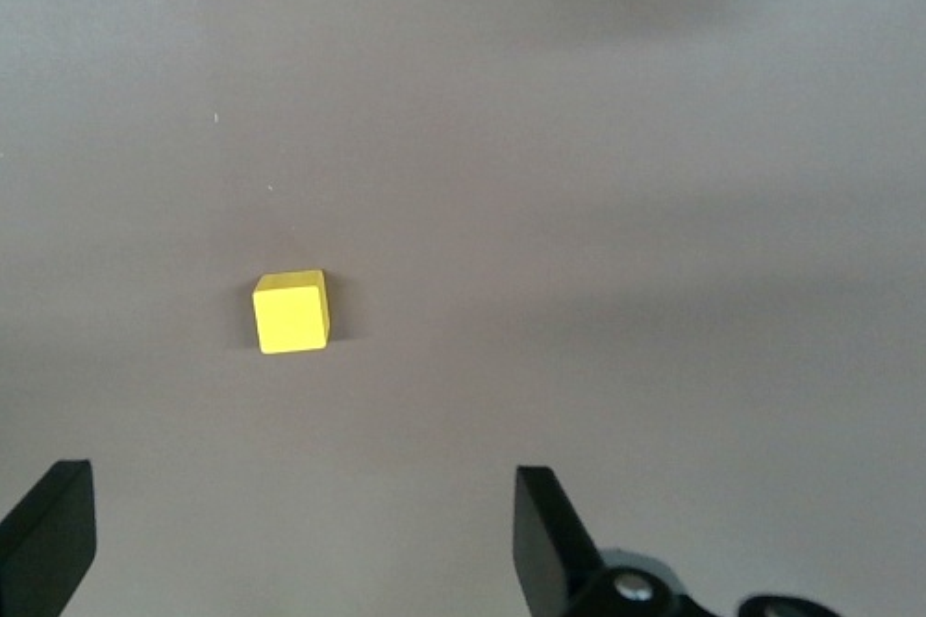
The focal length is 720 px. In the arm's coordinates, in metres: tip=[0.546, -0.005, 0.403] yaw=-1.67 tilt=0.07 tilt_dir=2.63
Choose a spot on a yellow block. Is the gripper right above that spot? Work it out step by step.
Yellow block: pixel (289, 299)
Spot straight below the gripper: (354, 205)
Gap right in the picture: about -0.046 m
Gap up in the picture: about -0.061 m
Picture right, in the arm's axes = (cos(yaw), sin(yaw)) = (cos(-1.67), sin(-1.67)) = (-0.099, -0.995)
Picture up, in the arm's axes = (-sin(yaw), cos(yaw)) = (0.995, -0.099)
Move = gap right * picture right + gap up * picture up = -0.046 * (-0.099, -0.995) + (-0.061) * (0.995, -0.099) = (-0.056, 0.052) m
Goal = tip + move = (0.546, -0.005) + (-0.056, 0.052) = (0.490, 0.047) m
Distance to move = sqrt((-0.056)^2 + 0.052^2) = 0.076 m
Lined up (within 0.02 m)? 0.076 >= 0.02, so no
